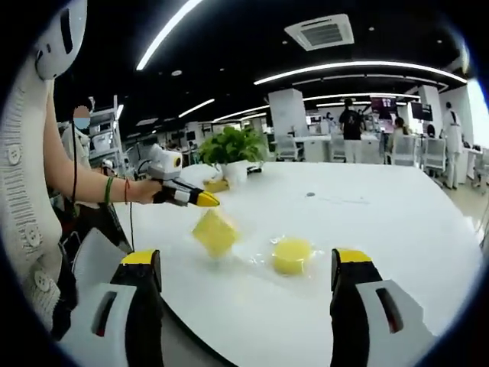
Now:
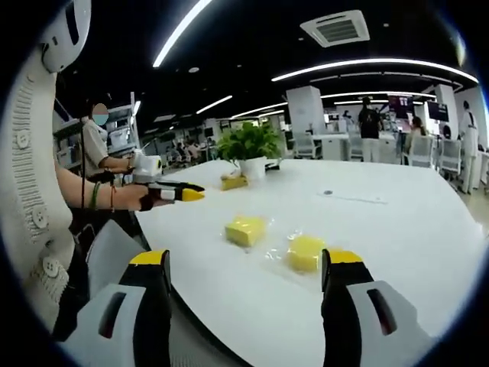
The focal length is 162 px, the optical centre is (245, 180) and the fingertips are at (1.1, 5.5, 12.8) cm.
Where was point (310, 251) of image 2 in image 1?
[297, 254]
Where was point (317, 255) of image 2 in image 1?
[303, 258]
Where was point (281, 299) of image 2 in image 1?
[268, 303]
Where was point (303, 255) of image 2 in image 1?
[289, 259]
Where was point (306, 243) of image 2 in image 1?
[292, 246]
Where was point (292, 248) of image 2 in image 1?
[276, 252]
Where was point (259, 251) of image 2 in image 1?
[241, 255]
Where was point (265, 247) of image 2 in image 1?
[248, 251]
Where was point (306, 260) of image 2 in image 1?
[292, 263]
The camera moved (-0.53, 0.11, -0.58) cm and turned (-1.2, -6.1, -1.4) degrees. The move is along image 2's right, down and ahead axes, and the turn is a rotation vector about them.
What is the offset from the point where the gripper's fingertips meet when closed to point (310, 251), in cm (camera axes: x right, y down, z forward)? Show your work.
In image 1: (297, 254)
Lens distortion: too large to triangulate
Depth ≈ 27.0 cm
Right of the camera ≈ 12.4 cm
Down from the camera ≈ 13.6 cm
Offset = (right, down, depth) − fingertips = (12.4, 13.6, 27.0) − (1.1, 5.5, 12.8) = (11.3, 8.1, 14.2) cm
Would the fingertips close on that exact spot? no
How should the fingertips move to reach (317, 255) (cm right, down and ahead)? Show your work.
In image 1: (303, 258)
Lens distortion: too large to triangulate
Depth ≈ 25.7 cm
Right of the camera ≈ 13.4 cm
Down from the camera ≈ 14.0 cm
Offset = (right, down, depth) − fingertips = (13.4, 14.0, 25.7) − (1.1, 5.5, 12.8) = (12.3, 8.5, 12.9) cm
Would the fingertips close on that exact spot? no
